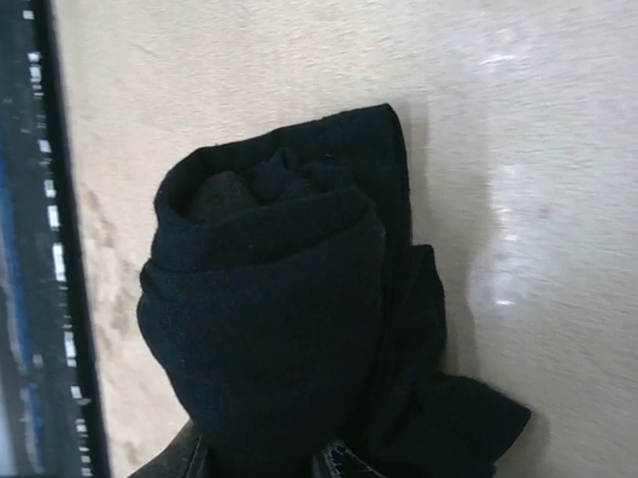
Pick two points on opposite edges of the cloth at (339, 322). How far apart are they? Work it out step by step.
True size ~ 6.3 cm
Edge pixels: (177, 396), (438, 278)
Size in pixels = sqrt((438 - 177)**2 + (396 - 278)**2) = 286 px
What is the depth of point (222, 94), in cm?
16.3
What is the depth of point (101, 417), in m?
0.27
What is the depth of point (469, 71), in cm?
10.9
